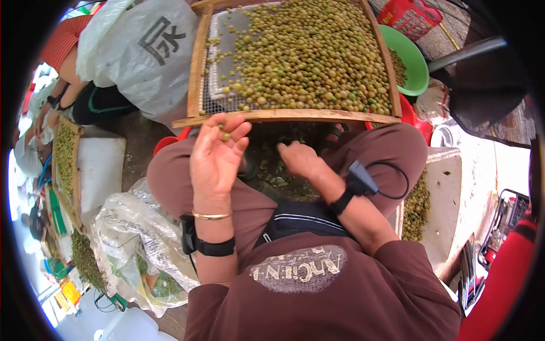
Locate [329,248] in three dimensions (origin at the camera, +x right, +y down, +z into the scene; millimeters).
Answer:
(76, 101, 233)

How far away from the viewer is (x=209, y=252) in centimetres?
25.0

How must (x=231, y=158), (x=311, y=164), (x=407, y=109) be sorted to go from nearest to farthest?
(x=231, y=158) → (x=311, y=164) → (x=407, y=109)

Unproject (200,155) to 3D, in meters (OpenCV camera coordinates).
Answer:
(-0.101, -0.031, 0.213)

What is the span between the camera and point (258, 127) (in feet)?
2.17

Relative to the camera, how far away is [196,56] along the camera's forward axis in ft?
1.13

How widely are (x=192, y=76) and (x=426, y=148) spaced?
0.57 m

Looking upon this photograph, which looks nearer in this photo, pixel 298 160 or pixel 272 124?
pixel 298 160

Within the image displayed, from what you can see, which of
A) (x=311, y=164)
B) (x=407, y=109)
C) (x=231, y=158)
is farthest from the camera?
(x=407, y=109)

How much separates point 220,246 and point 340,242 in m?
0.19

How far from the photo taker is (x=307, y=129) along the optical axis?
65.0 cm

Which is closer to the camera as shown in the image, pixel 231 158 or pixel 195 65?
pixel 231 158

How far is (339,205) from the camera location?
29.9cm

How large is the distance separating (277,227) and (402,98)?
0.71m

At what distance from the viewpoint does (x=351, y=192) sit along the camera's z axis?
0.956ft

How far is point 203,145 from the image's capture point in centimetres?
21.3

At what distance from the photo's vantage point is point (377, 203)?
30.5cm

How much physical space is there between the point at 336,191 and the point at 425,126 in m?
0.74

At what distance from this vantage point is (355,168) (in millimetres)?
288

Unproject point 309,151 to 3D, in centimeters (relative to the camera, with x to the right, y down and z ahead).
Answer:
(6.6, -5.6, 35.6)

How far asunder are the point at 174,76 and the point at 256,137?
1.266 ft

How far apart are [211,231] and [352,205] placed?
0.24 m
